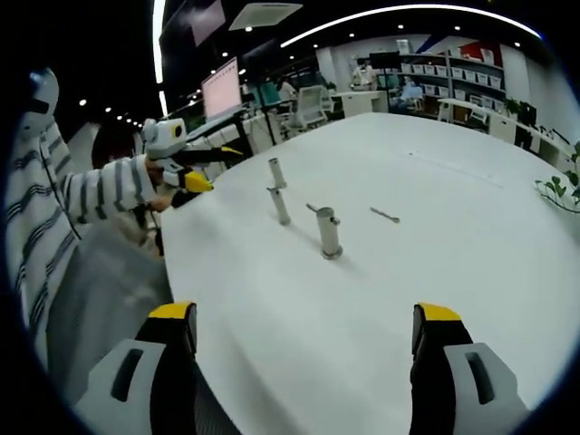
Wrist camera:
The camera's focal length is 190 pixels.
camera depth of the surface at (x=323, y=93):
288 cm
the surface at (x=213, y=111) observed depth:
75 cm
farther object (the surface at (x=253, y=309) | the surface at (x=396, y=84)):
The surface at (x=396, y=84)
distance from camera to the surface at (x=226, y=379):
13 cm
